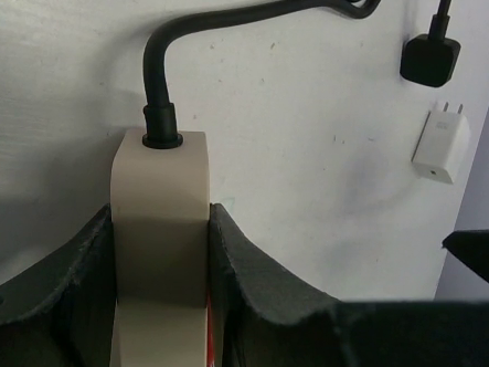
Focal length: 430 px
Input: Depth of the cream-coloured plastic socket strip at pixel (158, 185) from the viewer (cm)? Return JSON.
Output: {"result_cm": 11.9}
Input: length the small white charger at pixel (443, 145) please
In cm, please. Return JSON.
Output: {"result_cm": 6.8}
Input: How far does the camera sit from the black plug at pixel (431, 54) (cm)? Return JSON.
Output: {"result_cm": 32.3}
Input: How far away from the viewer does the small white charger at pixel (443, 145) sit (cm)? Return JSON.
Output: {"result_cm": 39.5}
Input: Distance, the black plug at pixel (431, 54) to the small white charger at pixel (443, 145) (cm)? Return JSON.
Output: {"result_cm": 11.3}
